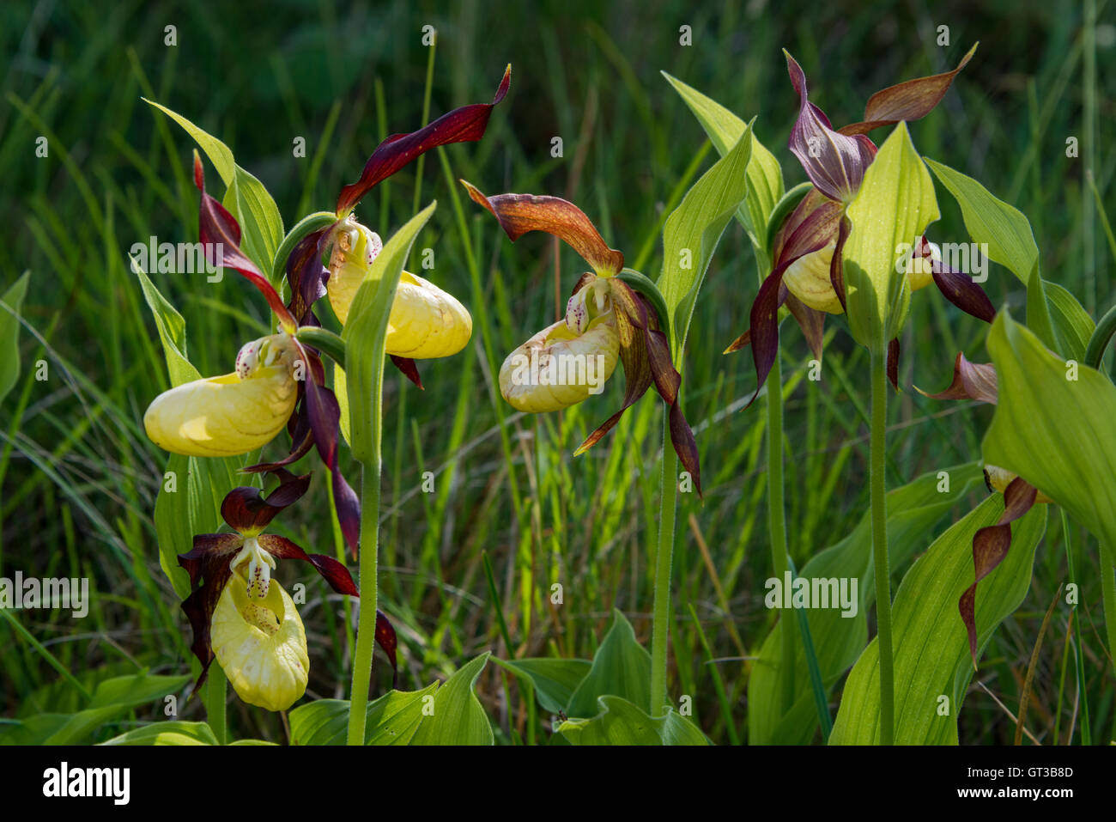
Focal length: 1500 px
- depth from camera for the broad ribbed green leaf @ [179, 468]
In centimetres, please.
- 41.2 centimetres.
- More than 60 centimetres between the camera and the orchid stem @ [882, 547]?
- No.
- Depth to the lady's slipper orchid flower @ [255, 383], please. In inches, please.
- 14.9 inches.
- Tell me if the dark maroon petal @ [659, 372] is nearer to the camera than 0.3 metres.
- No.
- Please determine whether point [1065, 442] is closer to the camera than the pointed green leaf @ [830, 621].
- Yes.
